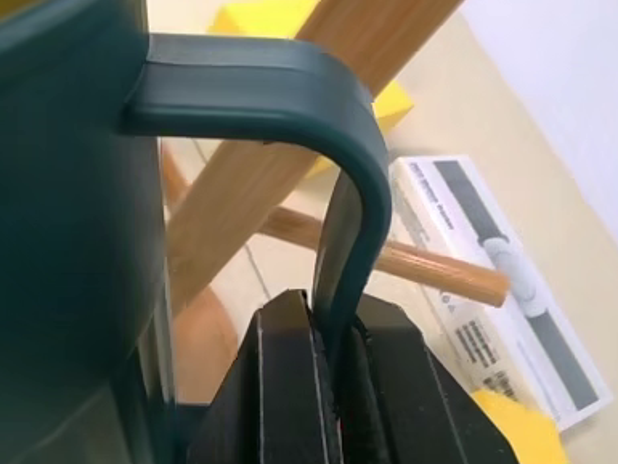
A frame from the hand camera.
What's the as-the-crow-flies distance from the point at (403, 398) to the point at (113, 97)? Answer in cm. Answer: 4.3 cm
What's the as-the-crow-flies distance from the point at (532, 158) to the point at (151, 56)? Answer in cm. Answer: 55.1 cm
What's the as-the-crow-flies distance from the point at (283, 159) to the point at (267, 362)? Answer in cm. Answer: 9.1 cm
Tell me which of the point at (403, 398) and the point at (283, 159) is more distant from the lens. Answer: The point at (283, 159)
